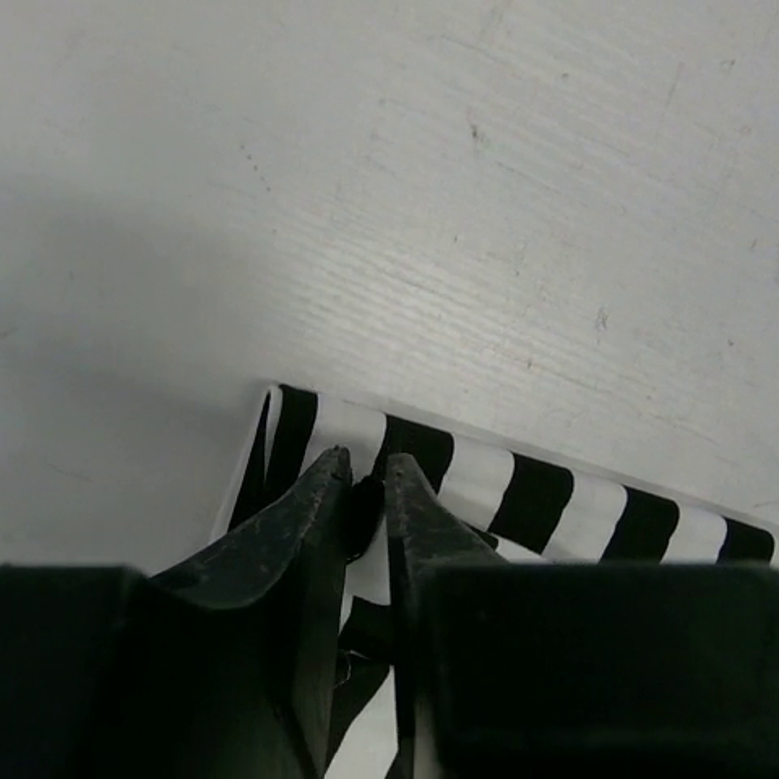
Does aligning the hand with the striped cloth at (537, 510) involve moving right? Yes.
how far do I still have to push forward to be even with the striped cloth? 11 millimeters.
